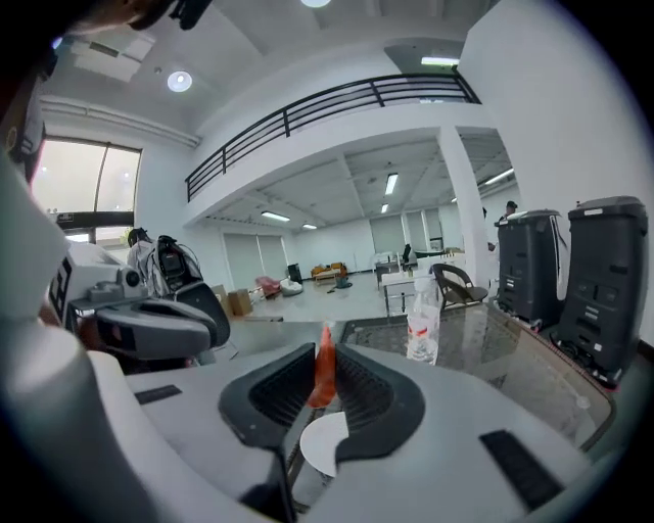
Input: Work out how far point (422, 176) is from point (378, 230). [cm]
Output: 280 centimetres
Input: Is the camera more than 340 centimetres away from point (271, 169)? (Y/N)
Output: N
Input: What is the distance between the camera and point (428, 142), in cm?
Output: 184 centimetres
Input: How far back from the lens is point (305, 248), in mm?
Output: 6622 millimetres
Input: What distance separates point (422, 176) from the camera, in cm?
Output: 295 centimetres
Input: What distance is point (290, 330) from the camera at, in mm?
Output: 1900 millimetres
